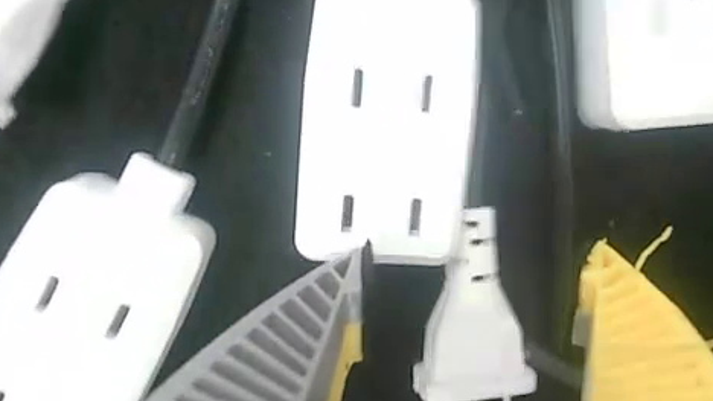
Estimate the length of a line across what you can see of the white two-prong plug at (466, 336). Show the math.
Physical span ≈ 1.9 cm
Edge pixels: (424, 348), (519, 323)
Span in pixels = √((519 − 424)² + (348 − 323)²) = 98 px
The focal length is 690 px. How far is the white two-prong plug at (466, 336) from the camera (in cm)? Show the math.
Distance = focal length × physical span ÷ span in pixels = 690 × 1.9 ÷ 98 = 13.4 cm
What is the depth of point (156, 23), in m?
0.123
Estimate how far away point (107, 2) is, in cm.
12.0
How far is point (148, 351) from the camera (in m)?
0.115
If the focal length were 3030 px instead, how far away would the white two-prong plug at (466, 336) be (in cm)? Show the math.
Distance = focal length × physical span ÷ span in pixels = 3030 × 1.9 ÷ 98 = 58.7 cm
